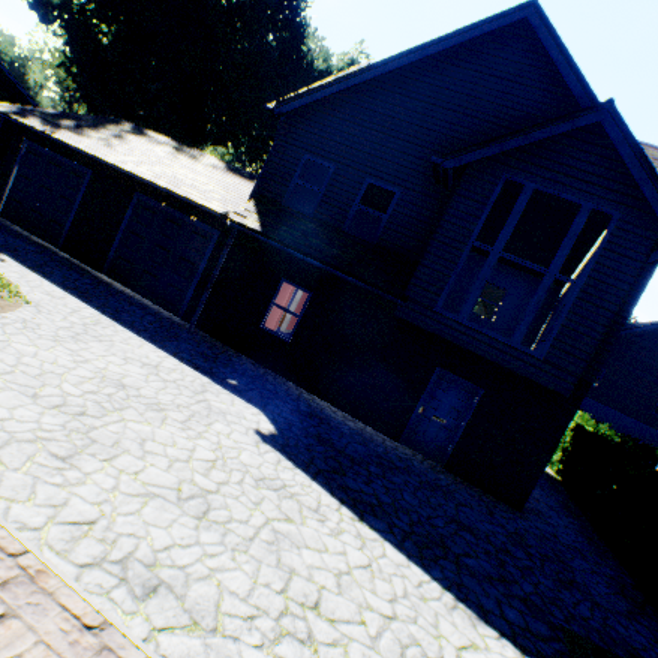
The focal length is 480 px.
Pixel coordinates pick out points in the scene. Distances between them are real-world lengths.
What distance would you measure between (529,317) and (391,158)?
553cm

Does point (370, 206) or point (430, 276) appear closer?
point (430, 276)

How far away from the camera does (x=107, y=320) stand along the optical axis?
10826 mm

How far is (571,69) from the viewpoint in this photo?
11.7 m

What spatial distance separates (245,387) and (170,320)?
168 inches

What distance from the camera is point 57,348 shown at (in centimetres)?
790

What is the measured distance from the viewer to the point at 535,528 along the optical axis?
1163cm

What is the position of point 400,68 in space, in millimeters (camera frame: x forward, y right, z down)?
(12819, 1862, -6968)

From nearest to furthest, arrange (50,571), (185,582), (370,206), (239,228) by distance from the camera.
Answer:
1. (50,571)
2. (185,582)
3. (239,228)
4. (370,206)

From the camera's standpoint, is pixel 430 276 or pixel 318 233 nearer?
pixel 430 276

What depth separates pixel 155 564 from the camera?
4391mm

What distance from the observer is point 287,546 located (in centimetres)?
579

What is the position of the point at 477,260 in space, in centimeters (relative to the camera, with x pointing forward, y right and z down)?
(2223, 653, -314)

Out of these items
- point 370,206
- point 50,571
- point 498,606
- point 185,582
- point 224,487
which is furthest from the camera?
point 370,206

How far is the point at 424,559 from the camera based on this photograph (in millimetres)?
7294

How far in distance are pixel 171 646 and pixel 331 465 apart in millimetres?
5525

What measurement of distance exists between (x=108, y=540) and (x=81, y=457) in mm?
1349

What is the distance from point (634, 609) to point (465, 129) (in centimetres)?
1100

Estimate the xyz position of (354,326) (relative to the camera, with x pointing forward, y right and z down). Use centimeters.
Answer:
(1331, 64, -10)

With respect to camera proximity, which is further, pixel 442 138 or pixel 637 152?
pixel 442 138

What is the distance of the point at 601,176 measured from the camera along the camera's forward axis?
10934mm

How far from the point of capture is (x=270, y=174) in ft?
45.9

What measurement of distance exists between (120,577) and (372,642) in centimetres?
259
